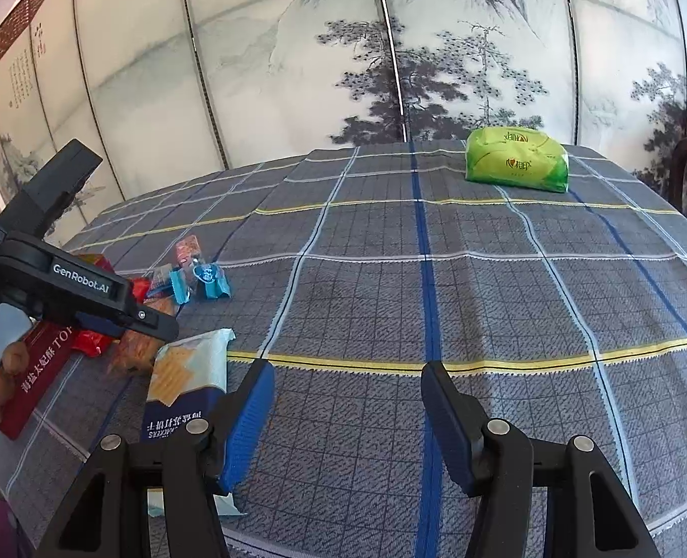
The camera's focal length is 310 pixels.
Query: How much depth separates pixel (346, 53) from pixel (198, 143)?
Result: 194 mm
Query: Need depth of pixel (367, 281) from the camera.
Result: 233 mm
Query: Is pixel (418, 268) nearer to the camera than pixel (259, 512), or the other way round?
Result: pixel (259, 512)
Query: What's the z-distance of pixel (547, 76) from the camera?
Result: 524 mm
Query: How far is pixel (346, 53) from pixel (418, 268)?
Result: 613 mm
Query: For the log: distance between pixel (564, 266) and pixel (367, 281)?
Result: 163 mm
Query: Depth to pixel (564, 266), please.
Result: 204 mm
